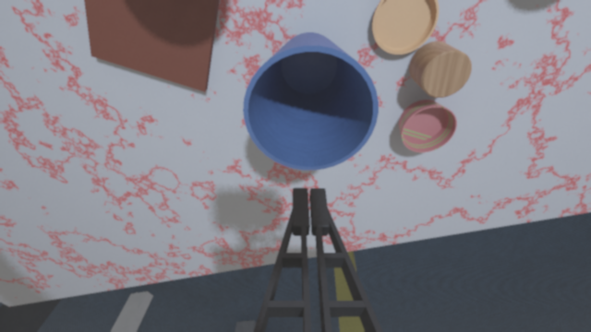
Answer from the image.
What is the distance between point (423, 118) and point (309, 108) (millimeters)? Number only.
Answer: 118
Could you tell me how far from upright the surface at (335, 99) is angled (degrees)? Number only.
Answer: 7
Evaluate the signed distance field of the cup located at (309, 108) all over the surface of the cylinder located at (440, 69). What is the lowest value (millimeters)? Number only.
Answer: 58
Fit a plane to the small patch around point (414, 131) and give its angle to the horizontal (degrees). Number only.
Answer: 0
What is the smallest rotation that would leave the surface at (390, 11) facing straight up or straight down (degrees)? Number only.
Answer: 0
